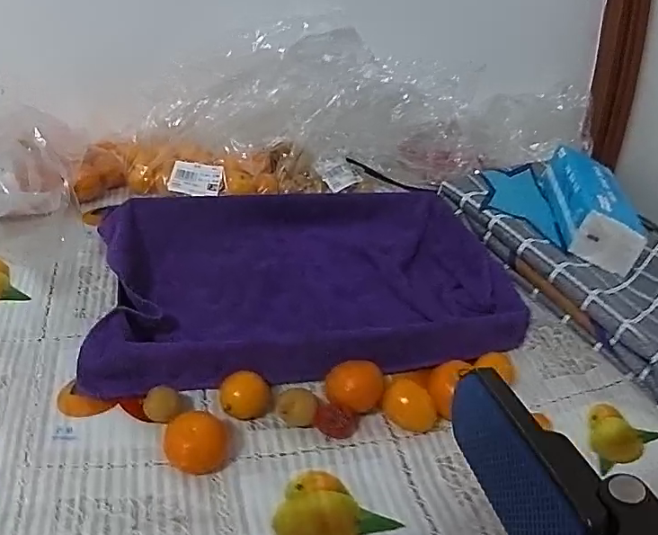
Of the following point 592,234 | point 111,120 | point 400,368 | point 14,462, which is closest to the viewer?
point 14,462

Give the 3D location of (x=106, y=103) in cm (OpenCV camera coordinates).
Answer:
(-26.5, -19.6, 60.6)

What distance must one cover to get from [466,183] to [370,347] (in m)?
0.263

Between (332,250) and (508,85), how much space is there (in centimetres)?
42.2

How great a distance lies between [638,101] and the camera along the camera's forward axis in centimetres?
75.6

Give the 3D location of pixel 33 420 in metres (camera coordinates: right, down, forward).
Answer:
(-0.194, 0.109, 0.326)

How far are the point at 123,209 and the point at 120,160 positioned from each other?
124mm

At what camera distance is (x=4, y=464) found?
0.292m

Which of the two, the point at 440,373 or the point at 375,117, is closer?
the point at 440,373

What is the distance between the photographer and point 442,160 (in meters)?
0.671

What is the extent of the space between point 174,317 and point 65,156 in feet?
0.727

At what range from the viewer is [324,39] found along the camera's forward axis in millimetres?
639

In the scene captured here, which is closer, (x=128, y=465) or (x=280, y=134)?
(x=128, y=465)

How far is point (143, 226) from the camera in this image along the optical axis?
19.55 inches

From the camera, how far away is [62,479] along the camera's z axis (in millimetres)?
297

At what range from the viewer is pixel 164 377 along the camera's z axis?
1.203 feet

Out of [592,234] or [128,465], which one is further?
[592,234]

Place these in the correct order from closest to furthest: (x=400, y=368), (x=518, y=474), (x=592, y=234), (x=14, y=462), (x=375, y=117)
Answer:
(x=518, y=474), (x=14, y=462), (x=400, y=368), (x=592, y=234), (x=375, y=117)

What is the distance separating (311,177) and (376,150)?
9.9 centimetres

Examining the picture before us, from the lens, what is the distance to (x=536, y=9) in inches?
27.62

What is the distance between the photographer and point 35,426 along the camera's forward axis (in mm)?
323

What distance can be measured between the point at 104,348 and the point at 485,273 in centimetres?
33.3

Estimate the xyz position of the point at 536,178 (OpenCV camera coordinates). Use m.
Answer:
(0.265, -0.105, 0.661)
